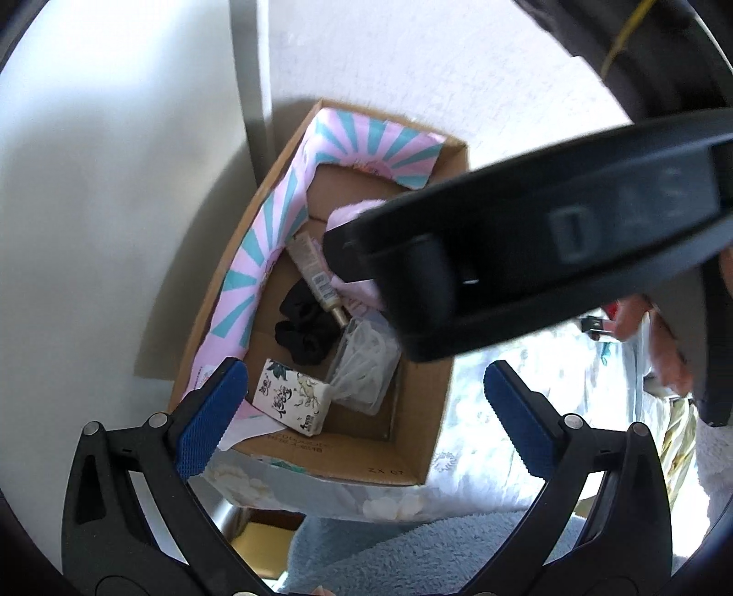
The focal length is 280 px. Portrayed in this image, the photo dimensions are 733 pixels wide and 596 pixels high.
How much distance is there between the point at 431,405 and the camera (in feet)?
0.717

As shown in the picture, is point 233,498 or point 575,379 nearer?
point 233,498

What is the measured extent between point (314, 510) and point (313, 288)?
260mm

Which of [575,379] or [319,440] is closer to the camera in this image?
[319,440]

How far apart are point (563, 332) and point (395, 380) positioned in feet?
0.962

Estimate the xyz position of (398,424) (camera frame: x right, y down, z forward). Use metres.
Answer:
(0.036, 0.133, 0.278)

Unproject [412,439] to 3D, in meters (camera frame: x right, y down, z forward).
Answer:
(0.045, 0.130, 0.236)

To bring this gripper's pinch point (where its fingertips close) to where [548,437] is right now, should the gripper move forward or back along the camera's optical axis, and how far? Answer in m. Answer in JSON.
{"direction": "back", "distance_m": 0.070}

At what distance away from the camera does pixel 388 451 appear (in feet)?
0.846

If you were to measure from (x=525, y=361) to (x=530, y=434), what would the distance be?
324 millimetres

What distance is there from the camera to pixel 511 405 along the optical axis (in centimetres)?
8.5

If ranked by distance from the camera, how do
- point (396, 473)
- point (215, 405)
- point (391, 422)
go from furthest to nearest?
1. point (391, 422)
2. point (396, 473)
3. point (215, 405)

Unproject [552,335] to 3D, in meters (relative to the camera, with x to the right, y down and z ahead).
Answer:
(0.290, 0.054, 0.361)

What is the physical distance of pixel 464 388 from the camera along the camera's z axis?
12.66 inches

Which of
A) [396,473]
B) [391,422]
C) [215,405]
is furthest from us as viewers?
[391,422]

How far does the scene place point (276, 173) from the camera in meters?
0.240

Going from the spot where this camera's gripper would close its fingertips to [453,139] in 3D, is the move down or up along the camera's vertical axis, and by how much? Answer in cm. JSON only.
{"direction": "up", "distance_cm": 24.3}

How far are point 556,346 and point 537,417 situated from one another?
0.379 meters

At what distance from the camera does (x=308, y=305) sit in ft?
0.991

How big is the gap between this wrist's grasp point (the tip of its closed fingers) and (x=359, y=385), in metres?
0.158

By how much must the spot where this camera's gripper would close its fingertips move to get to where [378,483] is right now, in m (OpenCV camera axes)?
(0.011, 0.114, 0.061)

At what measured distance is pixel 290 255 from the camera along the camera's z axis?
0.320 metres

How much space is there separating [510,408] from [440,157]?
350 millimetres

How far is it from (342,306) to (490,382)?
218 millimetres

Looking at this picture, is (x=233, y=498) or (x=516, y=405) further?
(x=233, y=498)

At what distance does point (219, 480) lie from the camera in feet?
0.797

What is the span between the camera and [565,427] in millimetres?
61
